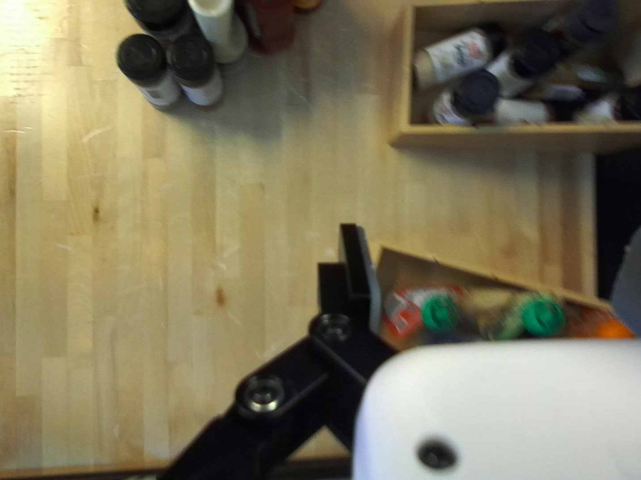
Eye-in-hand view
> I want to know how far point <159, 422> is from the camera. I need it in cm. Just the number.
54.0
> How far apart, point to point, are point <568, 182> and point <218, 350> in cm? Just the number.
47.2
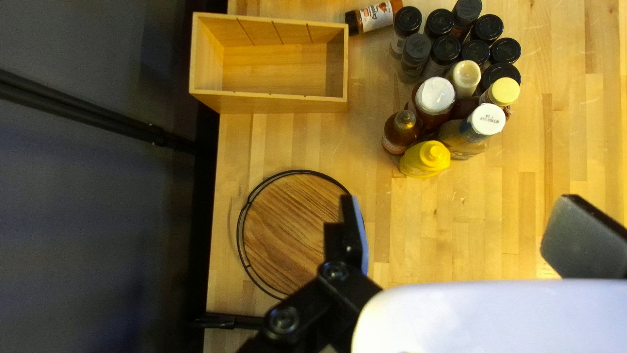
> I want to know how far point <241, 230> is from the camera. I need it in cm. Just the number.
66.6
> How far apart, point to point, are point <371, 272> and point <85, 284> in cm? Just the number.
50.1
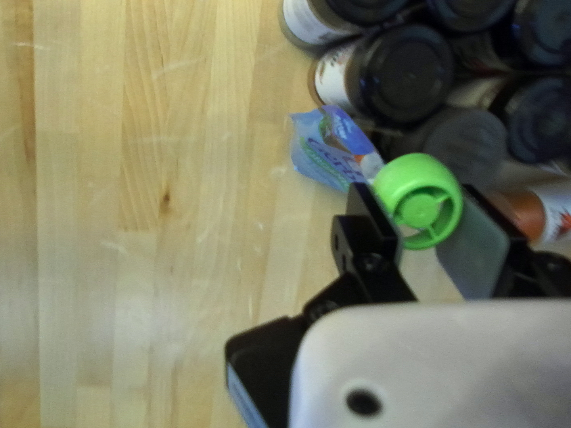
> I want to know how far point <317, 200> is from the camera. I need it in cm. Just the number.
31.8
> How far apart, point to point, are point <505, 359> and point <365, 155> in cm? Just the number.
10.6
